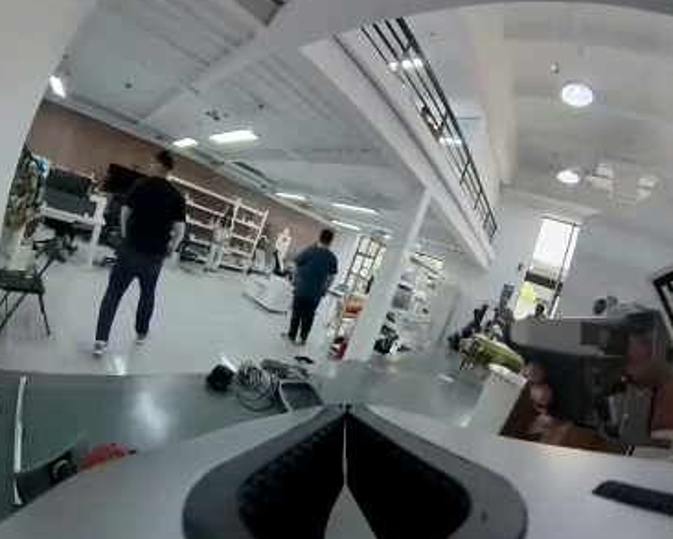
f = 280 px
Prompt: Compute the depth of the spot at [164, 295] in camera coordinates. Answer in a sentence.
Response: The z-distance from the camera to the spot at [164, 295] is 4.00 metres.

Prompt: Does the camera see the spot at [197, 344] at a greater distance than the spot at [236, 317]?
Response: no

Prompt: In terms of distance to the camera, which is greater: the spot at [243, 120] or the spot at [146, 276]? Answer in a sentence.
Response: Of the spot at [243, 120] and the spot at [146, 276], the one with the larger depth is the spot at [243, 120].

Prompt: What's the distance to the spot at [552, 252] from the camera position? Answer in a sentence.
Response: From the lens, the spot at [552, 252] is about 6.60 metres away.

